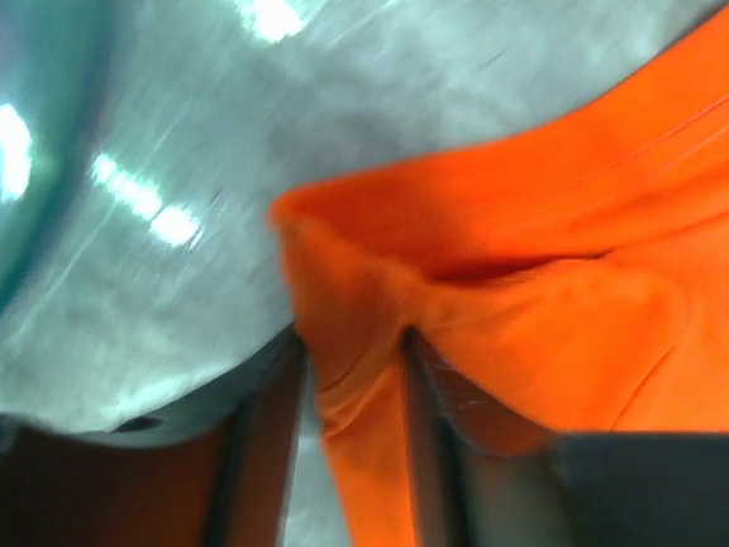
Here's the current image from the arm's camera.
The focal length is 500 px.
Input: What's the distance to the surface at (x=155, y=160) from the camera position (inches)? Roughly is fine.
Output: 5 in.
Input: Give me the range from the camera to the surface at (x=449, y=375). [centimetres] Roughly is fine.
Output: 10 cm.
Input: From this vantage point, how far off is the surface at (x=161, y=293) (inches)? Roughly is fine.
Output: 6 in.
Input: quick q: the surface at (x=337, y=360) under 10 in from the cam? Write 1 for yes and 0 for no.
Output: 1
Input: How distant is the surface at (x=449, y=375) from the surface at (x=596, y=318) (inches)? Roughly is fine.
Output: 3 in.
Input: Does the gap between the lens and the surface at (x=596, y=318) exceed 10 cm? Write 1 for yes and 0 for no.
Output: 1
